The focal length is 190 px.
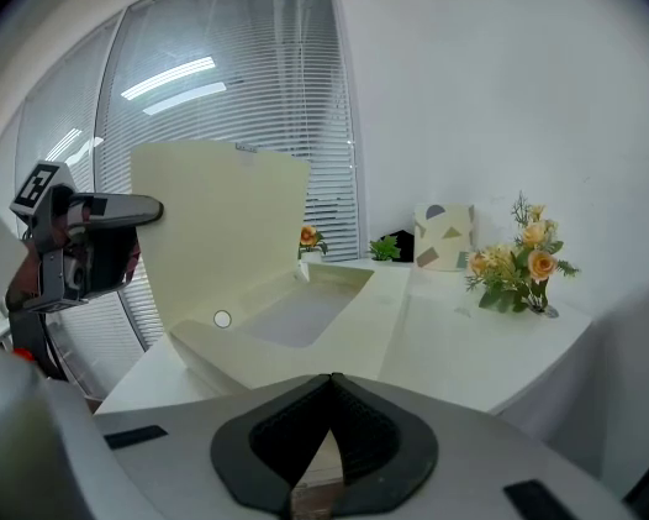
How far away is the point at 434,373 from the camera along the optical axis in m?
0.156

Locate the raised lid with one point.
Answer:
(226,226)

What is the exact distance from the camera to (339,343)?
0.144 meters

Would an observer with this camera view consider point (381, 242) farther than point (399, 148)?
No

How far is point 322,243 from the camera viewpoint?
0.533 meters

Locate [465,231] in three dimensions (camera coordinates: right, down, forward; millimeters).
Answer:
(376, -84, 426)

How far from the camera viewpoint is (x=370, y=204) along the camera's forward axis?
0.637 metres

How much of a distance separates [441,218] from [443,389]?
1.421 ft

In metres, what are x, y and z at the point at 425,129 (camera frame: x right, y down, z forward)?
(0.363, -0.495, 0.573)

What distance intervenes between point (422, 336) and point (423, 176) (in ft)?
2.077

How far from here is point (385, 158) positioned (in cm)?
60.9

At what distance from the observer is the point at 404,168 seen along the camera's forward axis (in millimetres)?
617

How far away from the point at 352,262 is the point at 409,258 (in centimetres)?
21.0

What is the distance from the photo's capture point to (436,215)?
44.8 cm

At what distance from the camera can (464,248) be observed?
0.435m

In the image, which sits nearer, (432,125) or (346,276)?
(346,276)

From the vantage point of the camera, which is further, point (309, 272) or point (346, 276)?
point (309, 272)

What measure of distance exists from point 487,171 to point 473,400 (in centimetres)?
56.9
